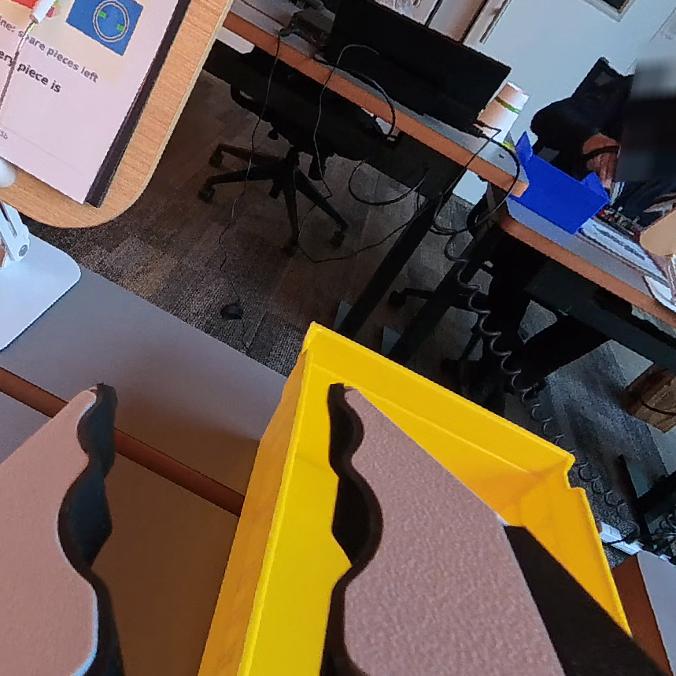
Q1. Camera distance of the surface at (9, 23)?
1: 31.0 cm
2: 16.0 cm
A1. 1

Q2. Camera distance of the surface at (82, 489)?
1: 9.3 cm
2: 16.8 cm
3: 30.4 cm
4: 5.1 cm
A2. 1

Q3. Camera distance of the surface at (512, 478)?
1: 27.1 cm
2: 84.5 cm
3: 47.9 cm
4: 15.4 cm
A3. 3

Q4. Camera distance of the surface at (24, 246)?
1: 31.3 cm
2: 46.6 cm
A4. 2

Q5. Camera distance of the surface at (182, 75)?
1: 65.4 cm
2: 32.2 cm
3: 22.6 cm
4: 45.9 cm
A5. 2

